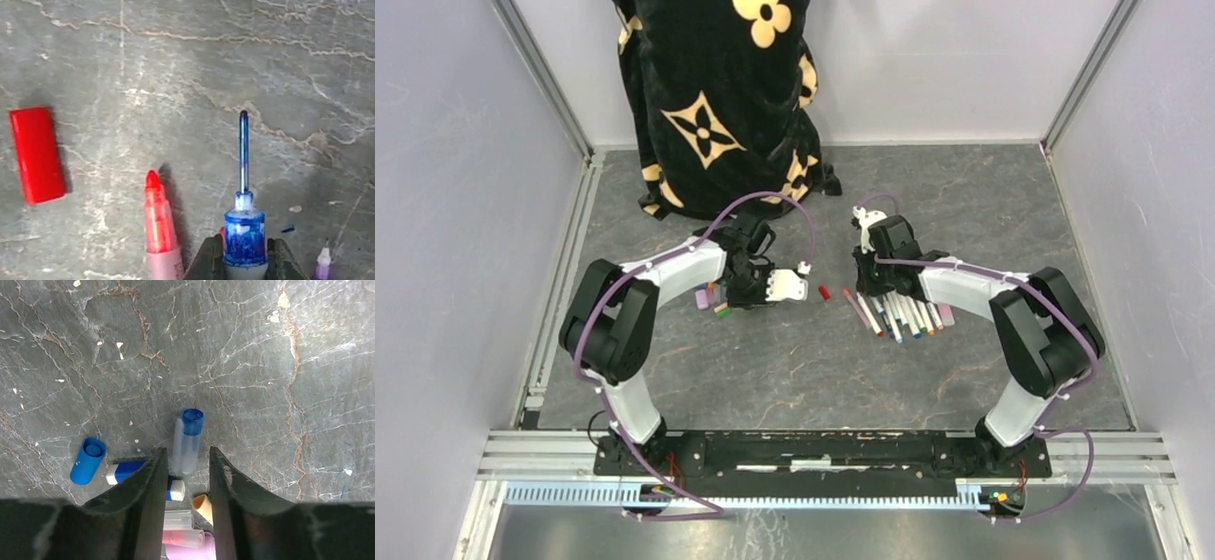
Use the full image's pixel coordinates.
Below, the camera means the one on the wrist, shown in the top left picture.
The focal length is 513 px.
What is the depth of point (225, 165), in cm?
16.3
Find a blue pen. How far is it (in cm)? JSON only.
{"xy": [243, 234], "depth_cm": 11.7}
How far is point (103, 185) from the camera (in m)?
0.171
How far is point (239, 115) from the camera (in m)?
0.159
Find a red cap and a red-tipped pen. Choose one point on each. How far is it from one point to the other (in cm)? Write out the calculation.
Red cap: at (37, 154), depth ≈ 16.5 cm
Red-tipped pen: at (160, 227), depth ≈ 16.5 cm
Offset across the image ≈ 4.6 cm
Depth offset = 16.5 - 16.5 = 0.0 cm
Straight-line distance = √(offset across the image² + depth offset²) = √(4.6² + 0.0²) = 4.6 cm
